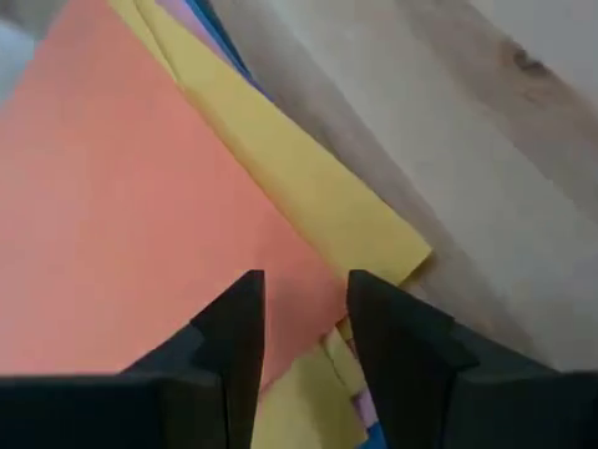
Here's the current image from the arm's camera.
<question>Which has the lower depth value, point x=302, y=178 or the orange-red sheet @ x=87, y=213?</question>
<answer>point x=302, y=178</answer>
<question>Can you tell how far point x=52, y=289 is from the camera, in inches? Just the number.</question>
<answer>6.3</answer>
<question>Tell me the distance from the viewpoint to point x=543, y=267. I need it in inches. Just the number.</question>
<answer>3.9</answer>
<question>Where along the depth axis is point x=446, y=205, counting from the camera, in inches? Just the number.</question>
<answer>4.4</answer>
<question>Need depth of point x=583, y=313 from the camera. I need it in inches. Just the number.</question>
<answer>3.6</answer>
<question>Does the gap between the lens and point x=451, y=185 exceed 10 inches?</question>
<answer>Nope.</answer>
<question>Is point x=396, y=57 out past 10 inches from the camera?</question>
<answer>Nope.</answer>
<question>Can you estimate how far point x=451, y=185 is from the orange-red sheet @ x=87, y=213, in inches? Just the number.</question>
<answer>5.3</answer>
